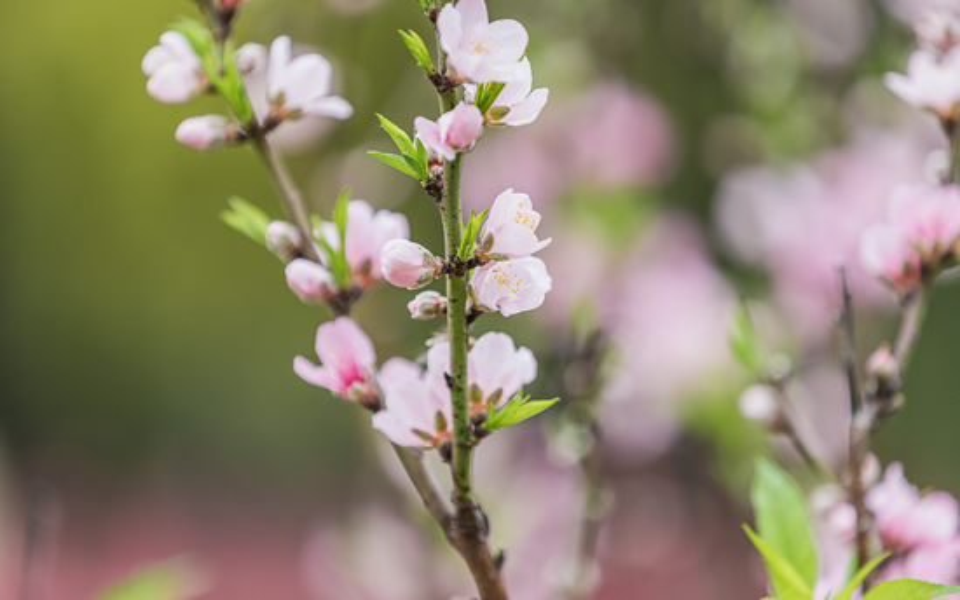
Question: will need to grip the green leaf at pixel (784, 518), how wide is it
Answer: About 0.016 meters.

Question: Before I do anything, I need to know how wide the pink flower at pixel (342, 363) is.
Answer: That'd be about 0.022 meters.

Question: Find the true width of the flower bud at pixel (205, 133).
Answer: Approximately 0.010 meters.

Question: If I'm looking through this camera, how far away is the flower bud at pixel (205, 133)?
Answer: That's 0.349 meters.

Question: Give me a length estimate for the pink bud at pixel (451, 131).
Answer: It measures roughly 0.015 meters.

